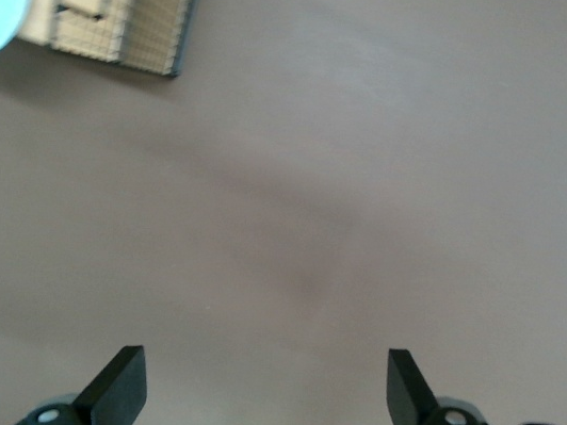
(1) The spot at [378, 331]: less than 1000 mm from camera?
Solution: yes
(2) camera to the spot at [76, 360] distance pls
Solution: 633 mm
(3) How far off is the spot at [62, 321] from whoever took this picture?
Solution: 618 mm
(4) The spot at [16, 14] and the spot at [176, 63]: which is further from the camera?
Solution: the spot at [176, 63]
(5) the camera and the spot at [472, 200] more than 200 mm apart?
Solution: yes
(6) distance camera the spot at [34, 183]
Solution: 569 mm
